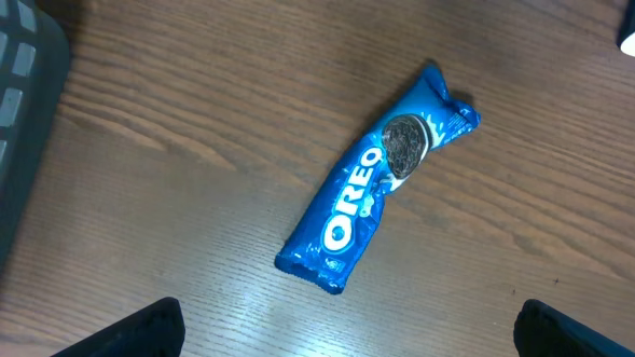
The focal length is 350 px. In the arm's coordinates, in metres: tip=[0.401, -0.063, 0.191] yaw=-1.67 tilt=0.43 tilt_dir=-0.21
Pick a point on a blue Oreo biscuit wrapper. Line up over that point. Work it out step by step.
Blue Oreo biscuit wrapper: pixel (427, 119)
Spot straight below the gripper: (336, 231)
Offset right in the picture ~ 0.067 m
Offset up in the picture ~ 0.085 m
Picture right, in the arm's axes = (cos(yaw), sin(yaw)) = (cos(-1.67), sin(-1.67)) = (-0.099, -0.995)
Picture up, in the arm's axes = (-sin(yaw), cos(yaw)) = (0.995, -0.099)
Move = offset right * picture right + offset up * picture up = 0.067 * (-0.099, -0.995) + 0.085 * (0.995, -0.099) = (0.078, -0.075) m
Target = tip + move = (0.401, -0.063) + (0.078, -0.075) = (0.479, -0.138) m
Distance to move = sqrt(0.078**2 + (-0.075)**2) = 0.108 m
Lined up already (within 0.02 m)? 0.108 >= 0.02, so no
